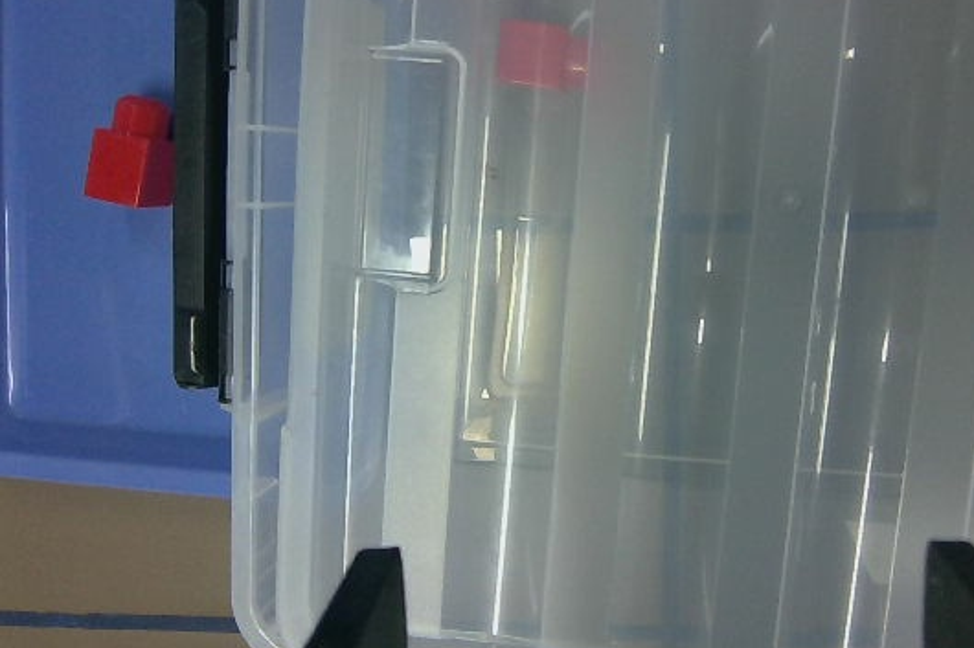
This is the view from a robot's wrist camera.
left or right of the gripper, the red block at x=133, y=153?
left
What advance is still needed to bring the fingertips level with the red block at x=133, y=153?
289 mm
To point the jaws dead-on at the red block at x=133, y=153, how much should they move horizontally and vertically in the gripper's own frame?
252 mm left, 79 mm up
